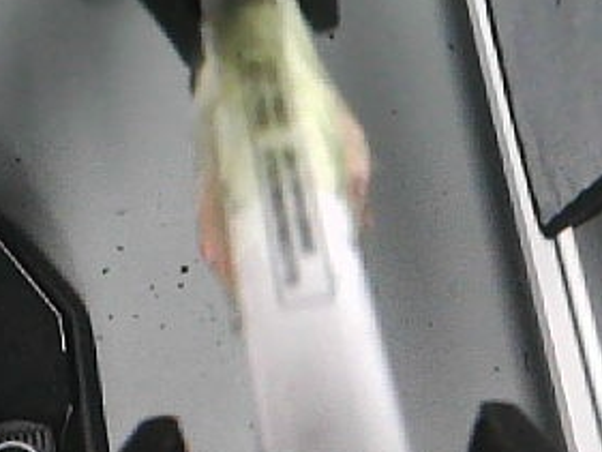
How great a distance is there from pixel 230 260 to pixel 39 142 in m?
0.993

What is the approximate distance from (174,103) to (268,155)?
0.990m

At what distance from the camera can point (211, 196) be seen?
12.7 centimetres

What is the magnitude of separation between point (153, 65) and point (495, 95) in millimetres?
505

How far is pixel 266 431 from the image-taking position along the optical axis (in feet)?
0.343

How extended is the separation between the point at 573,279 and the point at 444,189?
45.9 centimetres

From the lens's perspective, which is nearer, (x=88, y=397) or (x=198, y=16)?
(x=198, y=16)

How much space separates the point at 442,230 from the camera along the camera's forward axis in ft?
3.537

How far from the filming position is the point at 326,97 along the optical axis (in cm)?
13.3

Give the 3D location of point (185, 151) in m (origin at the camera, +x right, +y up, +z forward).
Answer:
(-0.119, 0.077, 1.080)

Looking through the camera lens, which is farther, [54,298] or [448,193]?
[448,193]

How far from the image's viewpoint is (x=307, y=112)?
126 mm

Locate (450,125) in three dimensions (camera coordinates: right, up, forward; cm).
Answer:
(16.0, 10.7, 110.8)

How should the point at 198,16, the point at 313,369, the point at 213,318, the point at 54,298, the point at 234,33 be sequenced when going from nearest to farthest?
1. the point at 313,369
2. the point at 234,33
3. the point at 198,16
4. the point at 54,298
5. the point at 213,318

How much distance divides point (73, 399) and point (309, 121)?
2.728 ft

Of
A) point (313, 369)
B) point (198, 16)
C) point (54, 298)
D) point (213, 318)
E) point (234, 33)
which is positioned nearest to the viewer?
point (313, 369)

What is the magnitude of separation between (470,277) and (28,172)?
0.459 m

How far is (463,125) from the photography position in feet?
3.641

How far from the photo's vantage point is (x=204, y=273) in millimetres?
1048

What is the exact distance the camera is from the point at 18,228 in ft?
3.404

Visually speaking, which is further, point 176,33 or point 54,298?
point 54,298

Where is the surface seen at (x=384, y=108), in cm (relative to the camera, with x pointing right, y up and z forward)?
(8.9, 12.5, 110.6)

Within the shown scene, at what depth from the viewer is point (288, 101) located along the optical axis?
126 mm
